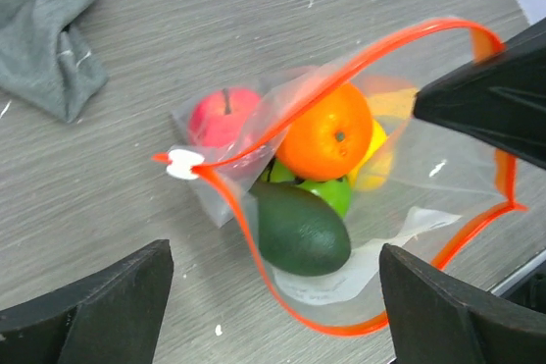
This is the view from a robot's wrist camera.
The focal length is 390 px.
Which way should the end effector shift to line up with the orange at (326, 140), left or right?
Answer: right
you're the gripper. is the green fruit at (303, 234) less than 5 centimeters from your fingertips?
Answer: nope
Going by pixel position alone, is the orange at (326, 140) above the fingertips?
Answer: yep
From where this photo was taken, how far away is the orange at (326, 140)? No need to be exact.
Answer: 26 centimeters
